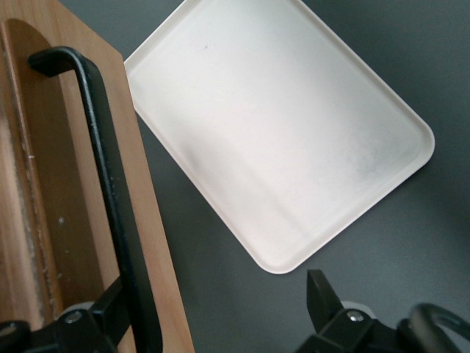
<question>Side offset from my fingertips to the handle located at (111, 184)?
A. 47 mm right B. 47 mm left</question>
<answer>B</answer>
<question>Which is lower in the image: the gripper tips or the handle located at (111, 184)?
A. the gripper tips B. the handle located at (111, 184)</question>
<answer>A</answer>
